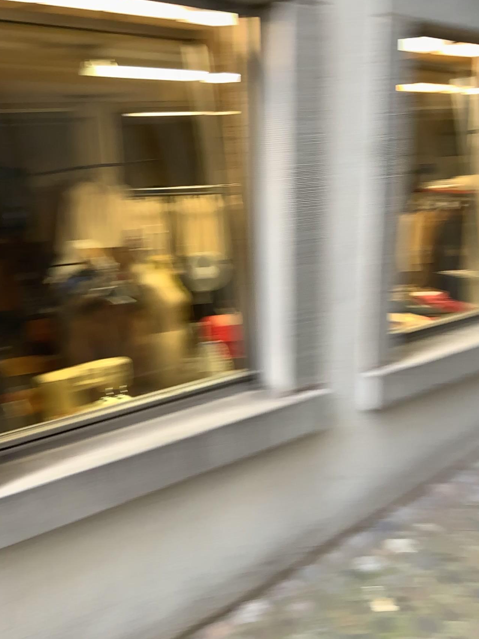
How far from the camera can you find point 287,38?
1746 millimetres

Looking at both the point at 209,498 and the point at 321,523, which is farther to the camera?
the point at 321,523

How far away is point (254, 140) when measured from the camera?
1.76 m

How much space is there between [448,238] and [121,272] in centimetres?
209

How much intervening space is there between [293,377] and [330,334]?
0.21m

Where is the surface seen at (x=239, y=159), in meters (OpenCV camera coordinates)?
(0.00, -0.47, 1.77)

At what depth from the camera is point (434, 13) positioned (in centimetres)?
215

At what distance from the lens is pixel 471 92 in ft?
8.97

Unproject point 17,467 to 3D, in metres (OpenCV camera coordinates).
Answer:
(-0.56, 0.37, 1.52)

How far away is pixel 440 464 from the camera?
2647 millimetres

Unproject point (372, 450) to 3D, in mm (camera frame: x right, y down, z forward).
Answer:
(532, 523, 2405)

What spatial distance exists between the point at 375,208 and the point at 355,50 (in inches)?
21.0

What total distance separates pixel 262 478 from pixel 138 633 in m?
0.60

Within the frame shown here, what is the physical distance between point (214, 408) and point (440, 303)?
143cm

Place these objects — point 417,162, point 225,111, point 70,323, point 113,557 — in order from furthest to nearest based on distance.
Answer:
point 70,323
point 417,162
point 225,111
point 113,557

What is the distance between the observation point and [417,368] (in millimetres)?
2442

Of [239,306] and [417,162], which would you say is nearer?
[239,306]

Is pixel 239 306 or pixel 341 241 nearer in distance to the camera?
pixel 239 306

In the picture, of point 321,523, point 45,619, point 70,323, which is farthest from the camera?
point 70,323

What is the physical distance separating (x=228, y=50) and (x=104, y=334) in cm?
221

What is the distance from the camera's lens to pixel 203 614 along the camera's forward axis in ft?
6.35

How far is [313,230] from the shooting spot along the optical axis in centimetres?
198

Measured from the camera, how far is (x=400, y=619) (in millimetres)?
1834
